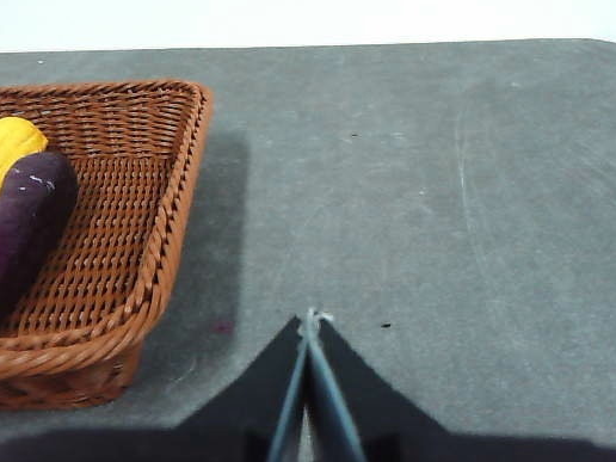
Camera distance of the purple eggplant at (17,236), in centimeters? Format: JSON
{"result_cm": 29.3}

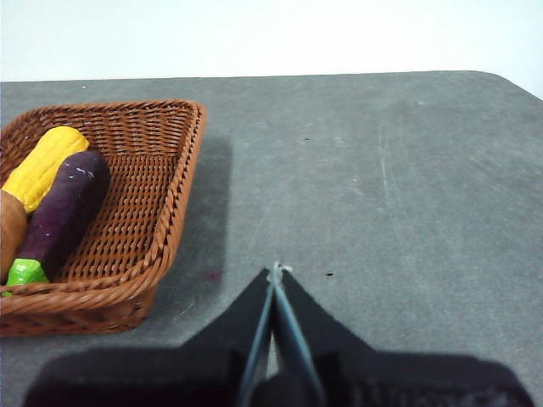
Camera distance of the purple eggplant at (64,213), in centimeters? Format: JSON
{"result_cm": 28.8}

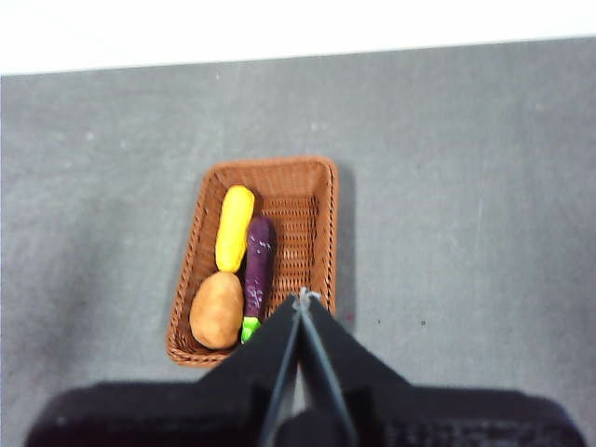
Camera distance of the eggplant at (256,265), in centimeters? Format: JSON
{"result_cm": 53.3}

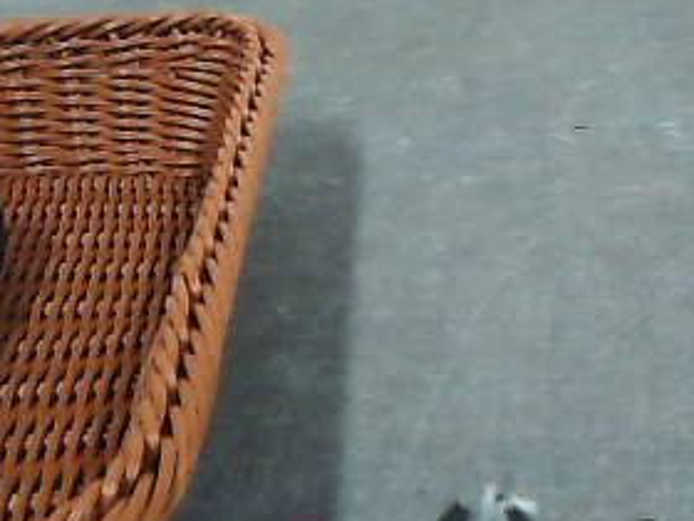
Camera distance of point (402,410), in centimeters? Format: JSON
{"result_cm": 33.3}

